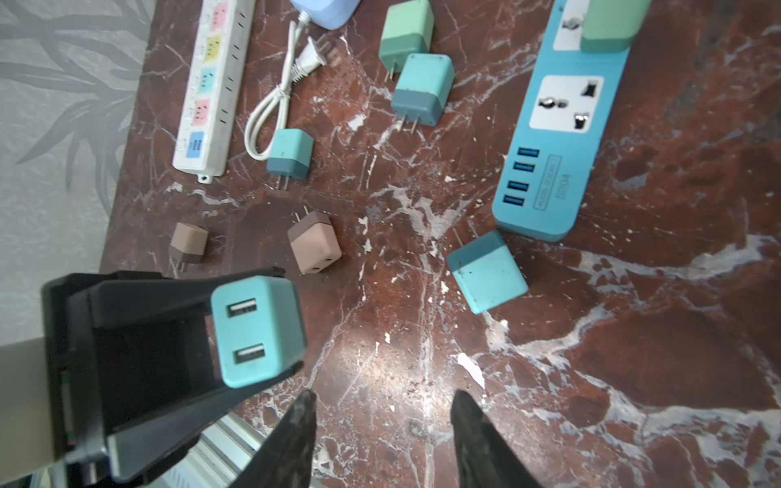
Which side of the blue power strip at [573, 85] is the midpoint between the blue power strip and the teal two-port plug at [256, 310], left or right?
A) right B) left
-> B
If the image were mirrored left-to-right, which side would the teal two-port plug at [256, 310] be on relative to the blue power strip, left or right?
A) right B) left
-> A
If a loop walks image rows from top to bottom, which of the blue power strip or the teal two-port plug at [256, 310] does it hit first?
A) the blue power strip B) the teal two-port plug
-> A
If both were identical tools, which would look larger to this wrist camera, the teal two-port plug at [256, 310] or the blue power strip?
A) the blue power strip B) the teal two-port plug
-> B
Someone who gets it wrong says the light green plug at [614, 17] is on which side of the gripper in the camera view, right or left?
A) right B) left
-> B
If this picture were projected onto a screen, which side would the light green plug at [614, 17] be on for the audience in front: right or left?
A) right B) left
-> A
